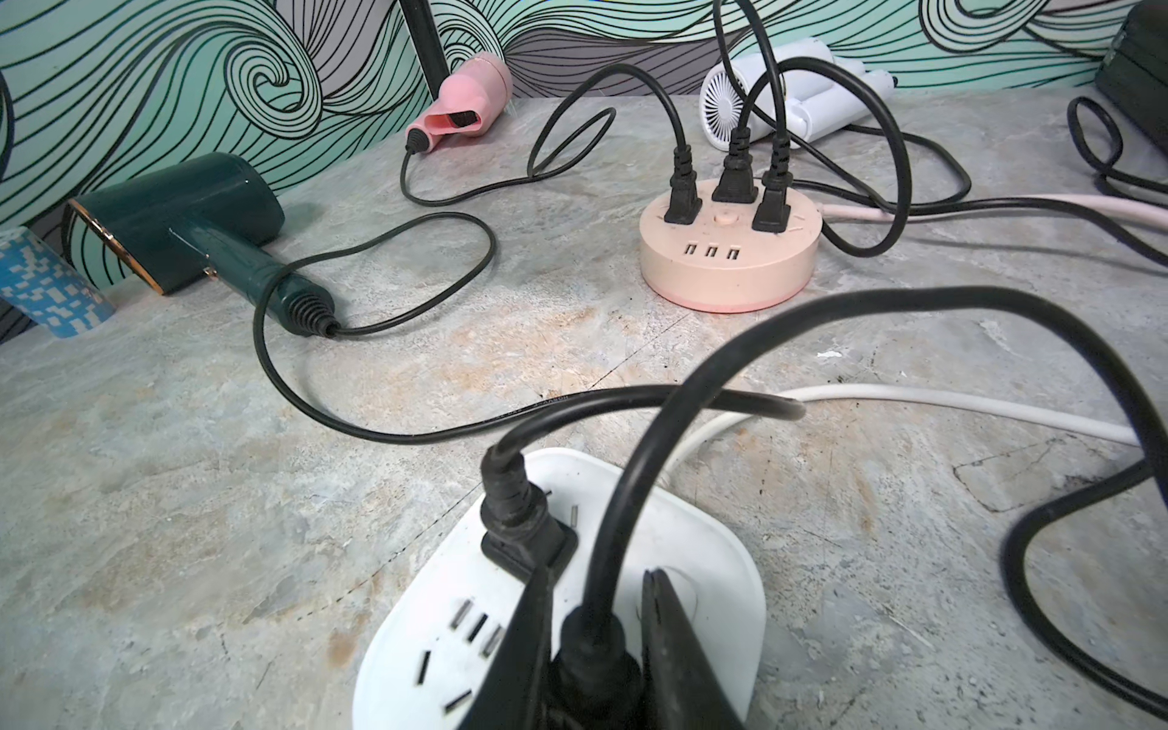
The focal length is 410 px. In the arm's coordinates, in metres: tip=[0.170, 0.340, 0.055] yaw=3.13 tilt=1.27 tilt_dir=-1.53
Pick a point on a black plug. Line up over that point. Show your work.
Black plug: at (683, 199)
Spot straight below the gripper: (618, 658)
Offset right in the image: about 0.050 m
Offset up in the image: about 0.210 m
Image right, in the arm's axes = (cos(yaw), sin(yaw)) = (cos(3.13), sin(3.13)) = (-1.000, 0.012)
Image up, in the arm's axes = (-sin(yaw), cos(yaw)) = (-0.012, -1.000)
Move = offset right * image right + offset up * image up = 0.050 * (-1.000, 0.012) + 0.210 * (-0.012, -1.000) = (-0.053, -0.209) m
Goal = tip + move = (0.170, 0.340) + (-0.053, -0.209) = (0.117, 0.131) m
Distance to move = sqrt((-0.053)^2 + (-0.209)^2) = 0.216 m
Lined up to begin with (within 0.02 m)? 0.216 >= 0.02, so no
